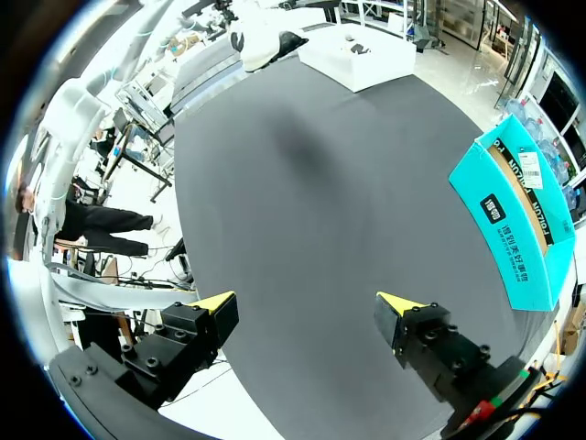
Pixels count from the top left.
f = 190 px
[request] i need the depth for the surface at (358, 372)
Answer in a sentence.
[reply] By my estimate, the surface at (358, 372) is 300 mm from the camera.
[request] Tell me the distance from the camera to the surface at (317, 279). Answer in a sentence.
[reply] The surface at (317, 279) appears at a camera distance of 375 mm.
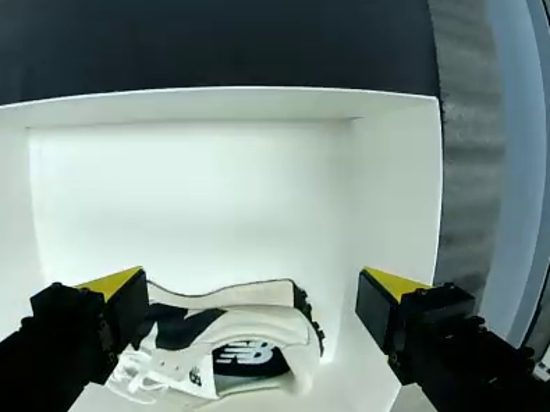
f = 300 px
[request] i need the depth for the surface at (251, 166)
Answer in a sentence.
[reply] By my estimate, the surface at (251, 166) is 282 mm from the camera.
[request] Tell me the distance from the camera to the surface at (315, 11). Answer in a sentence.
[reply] The surface at (315, 11) appears at a camera distance of 260 mm.
